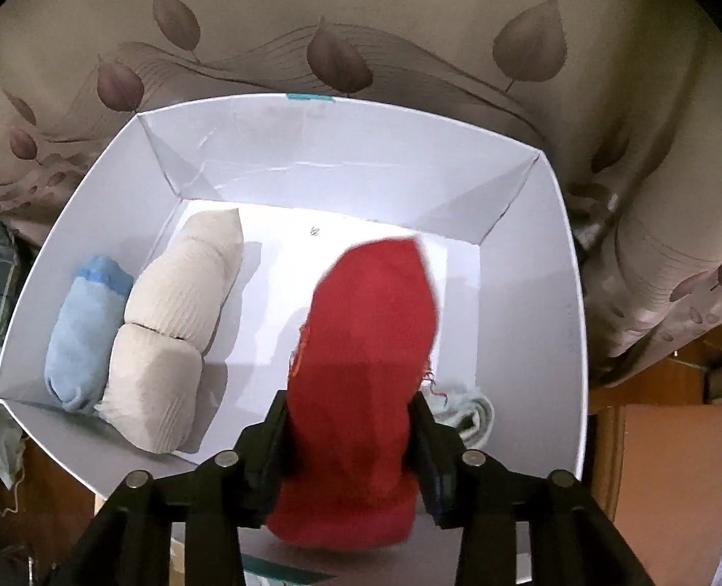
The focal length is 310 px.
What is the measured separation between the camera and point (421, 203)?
0.23m

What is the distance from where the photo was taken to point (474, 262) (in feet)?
0.79

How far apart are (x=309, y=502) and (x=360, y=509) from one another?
0.02 metres

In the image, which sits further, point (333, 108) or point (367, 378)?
point (333, 108)

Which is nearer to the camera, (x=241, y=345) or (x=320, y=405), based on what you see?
(x=320, y=405)

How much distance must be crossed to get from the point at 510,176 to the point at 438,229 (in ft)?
0.25

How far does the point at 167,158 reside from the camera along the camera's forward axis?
0.690ft

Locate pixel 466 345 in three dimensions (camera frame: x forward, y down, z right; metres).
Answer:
(0.214, 0.037, 0.076)

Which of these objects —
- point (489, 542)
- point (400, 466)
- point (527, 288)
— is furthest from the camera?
point (527, 288)

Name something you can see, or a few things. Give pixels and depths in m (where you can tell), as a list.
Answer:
- leaf-patterned bedspread [351,41]
- red rolled underwear [371,340]: 0.101 m
- light blue roll [87,330]: 0.142 m
- cream ribbed roll [178,330]
- white box [97,188]

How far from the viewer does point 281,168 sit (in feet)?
0.72

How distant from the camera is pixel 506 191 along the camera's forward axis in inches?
7.70

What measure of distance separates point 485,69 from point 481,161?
88 mm

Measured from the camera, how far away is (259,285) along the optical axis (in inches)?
8.76

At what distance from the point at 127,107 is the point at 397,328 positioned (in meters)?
0.39

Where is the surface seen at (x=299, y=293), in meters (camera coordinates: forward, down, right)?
(0.221, 0.000, -0.044)

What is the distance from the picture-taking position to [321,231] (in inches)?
9.57

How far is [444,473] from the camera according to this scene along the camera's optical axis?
0.07 m
